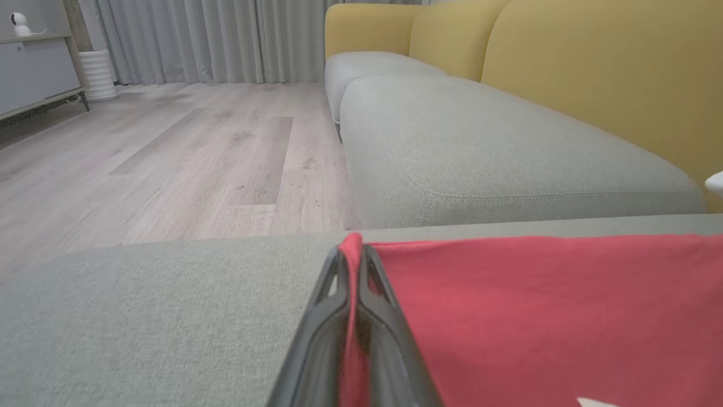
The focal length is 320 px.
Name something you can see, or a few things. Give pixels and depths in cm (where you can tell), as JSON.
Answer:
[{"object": "grey cushion", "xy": [128, 346], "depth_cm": 18.8}, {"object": "red garment", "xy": [555, 320]}]

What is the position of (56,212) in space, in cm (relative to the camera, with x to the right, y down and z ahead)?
(-101.2, 2.7, 100.0)

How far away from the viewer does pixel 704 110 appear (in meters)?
0.603

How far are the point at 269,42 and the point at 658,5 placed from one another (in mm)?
3044

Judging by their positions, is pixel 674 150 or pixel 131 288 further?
pixel 674 150

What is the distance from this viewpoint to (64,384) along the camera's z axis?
16.4cm

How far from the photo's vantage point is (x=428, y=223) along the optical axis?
19.21 inches

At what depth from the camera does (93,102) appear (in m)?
2.387

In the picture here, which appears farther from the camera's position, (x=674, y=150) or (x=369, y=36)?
(x=369, y=36)

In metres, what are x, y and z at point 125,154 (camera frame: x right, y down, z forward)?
(-1.103, -0.230, 1.465)

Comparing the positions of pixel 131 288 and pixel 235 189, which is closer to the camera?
pixel 131 288

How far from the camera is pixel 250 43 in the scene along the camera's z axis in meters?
3.091

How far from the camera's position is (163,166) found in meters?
1.357

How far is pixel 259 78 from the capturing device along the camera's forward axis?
3.234 metres

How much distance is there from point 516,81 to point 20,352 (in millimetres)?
1384

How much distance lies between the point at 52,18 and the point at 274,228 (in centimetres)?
269.4

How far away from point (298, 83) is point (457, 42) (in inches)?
78.94

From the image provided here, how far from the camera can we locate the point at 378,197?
0.609m
